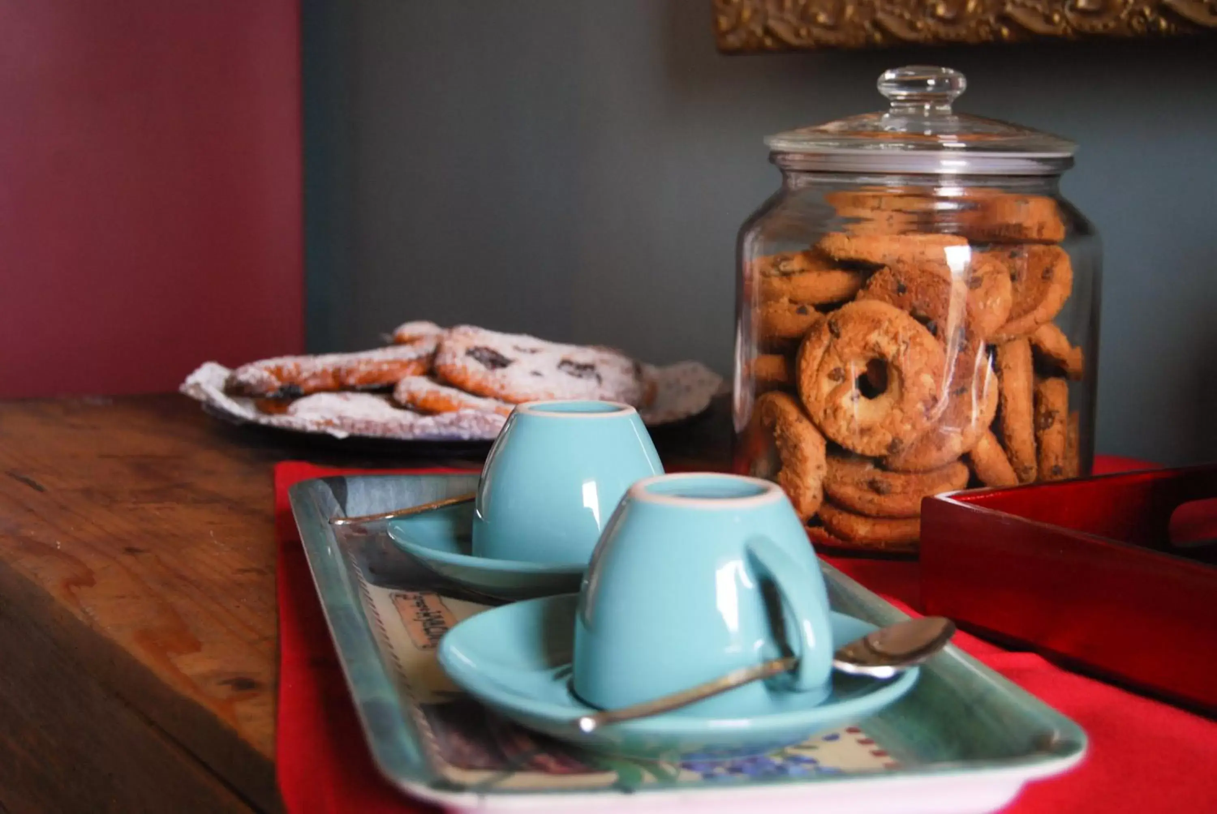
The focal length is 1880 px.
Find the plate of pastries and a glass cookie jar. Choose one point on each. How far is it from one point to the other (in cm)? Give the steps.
Plate of pastries: at (443, 383), depth ~ 107.8 cm
Glass cookie jar: at (912, 315), depth ~ 77.6 cm
Difference in the image plane ~ 22.1 cm
Depth difference = 107.8 - 77.6 = 30.2 cm
Straight-line distance = sqrt(difference in the image plane**2 + depth difference**2) = sqrt(22.1**2 + 30.2**2) = 37.4 cm
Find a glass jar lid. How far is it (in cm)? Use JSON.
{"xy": [921, 136], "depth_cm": 78.2}
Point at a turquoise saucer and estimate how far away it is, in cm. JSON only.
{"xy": [548, 703], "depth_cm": 54.5}
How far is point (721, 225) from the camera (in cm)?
126.1
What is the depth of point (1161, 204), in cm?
97.1
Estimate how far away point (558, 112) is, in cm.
145.1
